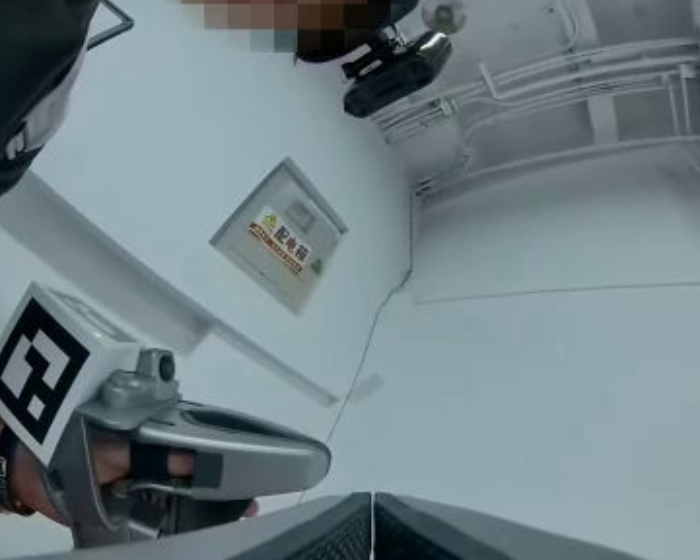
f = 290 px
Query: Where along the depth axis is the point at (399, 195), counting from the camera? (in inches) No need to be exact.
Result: 77 inches.
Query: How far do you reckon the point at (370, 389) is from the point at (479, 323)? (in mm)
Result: 616 millimetres.
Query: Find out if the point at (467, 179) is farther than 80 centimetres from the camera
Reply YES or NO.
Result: YES.
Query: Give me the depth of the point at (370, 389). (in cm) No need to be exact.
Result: 137 centimetres.
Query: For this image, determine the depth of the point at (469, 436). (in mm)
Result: 933 millimetres.
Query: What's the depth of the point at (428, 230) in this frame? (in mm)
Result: 2028 millimetres.
